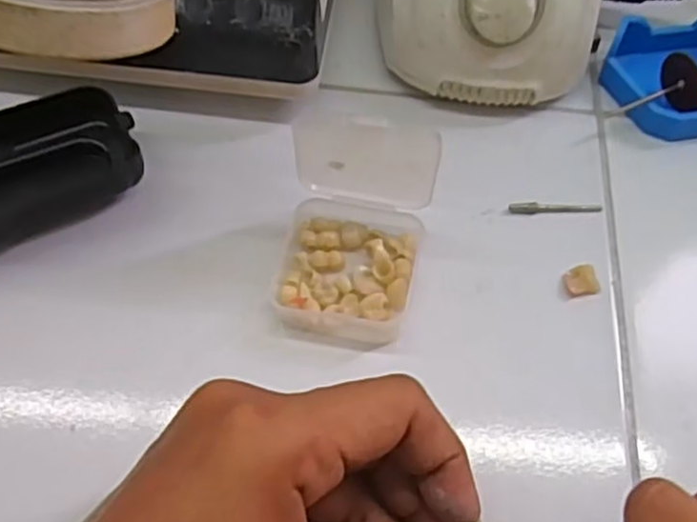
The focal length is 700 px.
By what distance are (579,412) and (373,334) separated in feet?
0.286

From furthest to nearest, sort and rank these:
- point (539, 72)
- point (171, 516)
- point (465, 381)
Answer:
point (539, 72), point (465, 381), point (171, 516)

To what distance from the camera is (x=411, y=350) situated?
281 mm

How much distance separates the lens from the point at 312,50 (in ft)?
0.993

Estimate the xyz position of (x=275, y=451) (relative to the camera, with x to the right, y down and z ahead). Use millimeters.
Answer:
(-18, 50, 184)

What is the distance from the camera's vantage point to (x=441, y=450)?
211mm

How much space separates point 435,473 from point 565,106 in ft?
0.698

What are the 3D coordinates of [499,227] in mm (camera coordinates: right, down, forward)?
(69, -15, 309)

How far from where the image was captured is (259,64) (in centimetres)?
30.0

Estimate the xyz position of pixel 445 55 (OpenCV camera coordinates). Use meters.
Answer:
(0.046, -0.095, 0.317)

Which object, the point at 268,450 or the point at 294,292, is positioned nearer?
the point at 268,450

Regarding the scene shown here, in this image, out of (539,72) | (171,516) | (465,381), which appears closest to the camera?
(171,516)

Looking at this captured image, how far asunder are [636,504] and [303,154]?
17.3 cm

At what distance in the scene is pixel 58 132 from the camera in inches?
12.82

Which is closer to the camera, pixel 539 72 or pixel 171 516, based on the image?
pixel 171 516

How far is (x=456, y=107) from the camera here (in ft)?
1.125

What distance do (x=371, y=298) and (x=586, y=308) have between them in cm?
9.2

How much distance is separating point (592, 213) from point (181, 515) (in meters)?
0.222

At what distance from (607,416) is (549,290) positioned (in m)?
0.058

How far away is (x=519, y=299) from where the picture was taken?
29.1cm

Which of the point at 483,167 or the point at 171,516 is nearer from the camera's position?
the point at 171,516

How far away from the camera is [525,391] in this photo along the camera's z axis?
0.897ft

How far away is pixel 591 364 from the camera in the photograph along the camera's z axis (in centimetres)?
27.8
